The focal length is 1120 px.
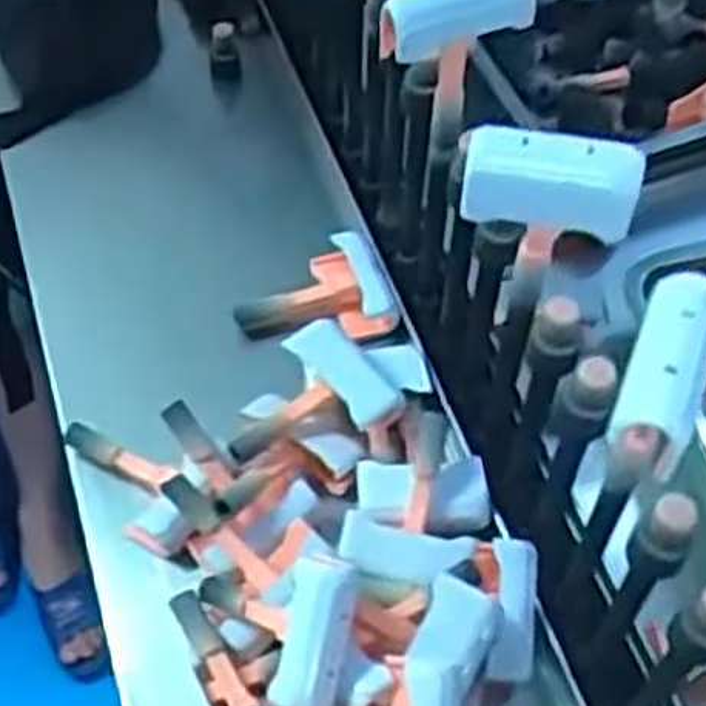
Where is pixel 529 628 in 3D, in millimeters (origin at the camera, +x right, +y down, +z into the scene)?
(99, 154, 631)

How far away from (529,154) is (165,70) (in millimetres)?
541

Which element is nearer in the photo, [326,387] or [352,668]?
[352,668]

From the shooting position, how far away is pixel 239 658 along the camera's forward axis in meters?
0.61

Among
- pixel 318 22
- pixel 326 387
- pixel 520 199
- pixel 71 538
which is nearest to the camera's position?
pixel 520 199

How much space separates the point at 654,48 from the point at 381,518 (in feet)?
1.67

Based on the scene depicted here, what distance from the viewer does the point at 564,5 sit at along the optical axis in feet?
3.18

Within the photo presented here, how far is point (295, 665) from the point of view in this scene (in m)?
0.56

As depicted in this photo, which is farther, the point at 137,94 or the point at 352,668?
the point at 137,94

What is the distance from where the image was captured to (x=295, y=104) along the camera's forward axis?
95.6 centimetres

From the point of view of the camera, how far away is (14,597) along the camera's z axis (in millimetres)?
1572

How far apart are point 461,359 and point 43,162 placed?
407 millimetres

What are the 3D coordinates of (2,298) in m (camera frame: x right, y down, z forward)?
(-0.323, -0.051, 1.015)

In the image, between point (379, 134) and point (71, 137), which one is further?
point (71, 137)

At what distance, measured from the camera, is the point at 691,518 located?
48.0cm

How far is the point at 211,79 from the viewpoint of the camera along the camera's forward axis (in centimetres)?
95.1

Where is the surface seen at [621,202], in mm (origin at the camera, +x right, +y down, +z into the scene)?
(122, -68, 519)

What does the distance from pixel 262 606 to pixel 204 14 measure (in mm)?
537

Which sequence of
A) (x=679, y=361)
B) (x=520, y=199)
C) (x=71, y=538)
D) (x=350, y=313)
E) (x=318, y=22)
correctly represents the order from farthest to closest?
(x=71, y=538)
(x=318, y=22)
(x=350, y=313)
(x=520, y=199)
(x=679, y=361)

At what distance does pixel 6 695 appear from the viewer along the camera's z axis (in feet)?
5.15

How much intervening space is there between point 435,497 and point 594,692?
0.14 m

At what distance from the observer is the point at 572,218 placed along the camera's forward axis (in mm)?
530

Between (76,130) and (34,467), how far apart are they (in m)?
0.70
